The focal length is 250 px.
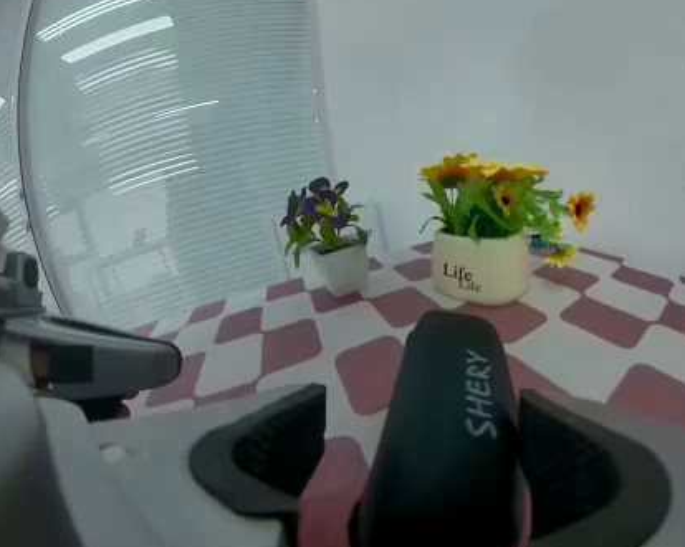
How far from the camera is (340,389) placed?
7.70 inches

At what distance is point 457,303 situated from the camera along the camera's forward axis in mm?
262

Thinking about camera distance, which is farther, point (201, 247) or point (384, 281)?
point (201, 247)

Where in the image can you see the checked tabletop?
[665,399]

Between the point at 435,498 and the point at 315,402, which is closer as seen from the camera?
the point at 435,498

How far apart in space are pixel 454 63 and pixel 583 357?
66.6 cm

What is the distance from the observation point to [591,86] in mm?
201

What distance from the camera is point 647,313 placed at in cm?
13.0

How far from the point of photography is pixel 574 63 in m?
0.21

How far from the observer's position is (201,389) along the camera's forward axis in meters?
0.23

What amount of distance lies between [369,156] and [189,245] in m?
0.66

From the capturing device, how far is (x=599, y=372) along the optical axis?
11.4cm

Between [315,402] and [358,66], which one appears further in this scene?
[358,66]

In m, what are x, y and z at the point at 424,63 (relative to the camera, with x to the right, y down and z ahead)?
(0.184, -0.576, 0.532)

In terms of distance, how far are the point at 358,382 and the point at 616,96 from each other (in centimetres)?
51.2

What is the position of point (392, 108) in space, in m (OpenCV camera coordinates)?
(0.134, -0.530, 0.702)

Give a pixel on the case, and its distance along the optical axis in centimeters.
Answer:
(444,456), 7.2 centimeters

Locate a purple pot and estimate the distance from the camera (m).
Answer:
(326, 252), 0.328 m

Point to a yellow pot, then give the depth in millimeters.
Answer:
[487,258], 223 millimeters

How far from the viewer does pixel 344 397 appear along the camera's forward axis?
185 mm

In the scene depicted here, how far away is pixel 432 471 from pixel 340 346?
0.18 meters
